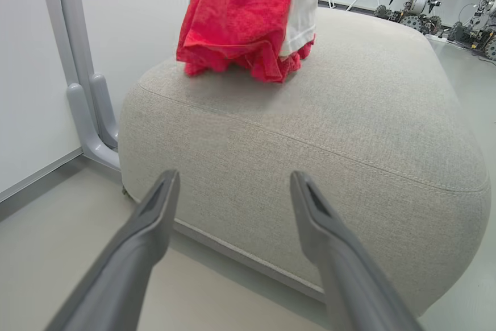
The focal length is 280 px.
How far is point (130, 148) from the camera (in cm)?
46.1
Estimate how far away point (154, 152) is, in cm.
43.0
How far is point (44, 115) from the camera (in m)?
0.577
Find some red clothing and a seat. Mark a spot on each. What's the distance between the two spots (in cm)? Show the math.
Red clothing: at (238, 20), depth ≈ 32.9 cm
Seat: at (317, 110), depth ≈ 37.0 cm
Offset across the image ≈ 14.7 cm
Depth offset = 37.0 - 32.9 = 4.1 cm
Total distance = √(offset across the image² + depth offset²) = √(14.7² + 4.1²) = 15.3 cm
